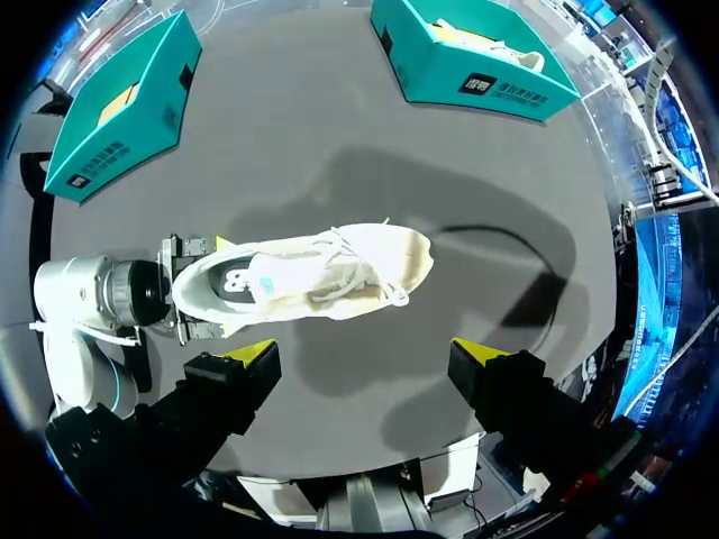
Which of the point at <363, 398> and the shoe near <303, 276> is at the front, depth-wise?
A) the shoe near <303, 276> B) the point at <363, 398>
A
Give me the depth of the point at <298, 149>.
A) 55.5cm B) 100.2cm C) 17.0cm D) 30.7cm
D
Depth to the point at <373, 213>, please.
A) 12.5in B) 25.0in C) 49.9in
A
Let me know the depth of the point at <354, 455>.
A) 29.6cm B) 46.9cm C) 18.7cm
A
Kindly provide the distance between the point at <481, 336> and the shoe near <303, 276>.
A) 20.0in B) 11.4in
B
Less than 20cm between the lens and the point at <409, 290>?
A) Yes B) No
B
